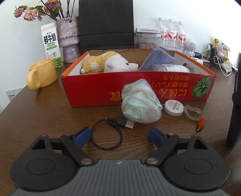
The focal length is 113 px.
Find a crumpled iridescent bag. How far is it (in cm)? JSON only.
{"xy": [140, 101], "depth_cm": 15.1}
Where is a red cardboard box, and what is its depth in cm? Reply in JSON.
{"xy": [96, 89], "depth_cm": 19.4}
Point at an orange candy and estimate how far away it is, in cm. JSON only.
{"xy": [202, 123], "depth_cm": 15.4}
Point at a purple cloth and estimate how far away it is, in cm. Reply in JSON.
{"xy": [156, 59], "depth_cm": 20.1}
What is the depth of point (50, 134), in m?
0.16
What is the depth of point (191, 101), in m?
0.22
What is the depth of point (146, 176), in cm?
4.6
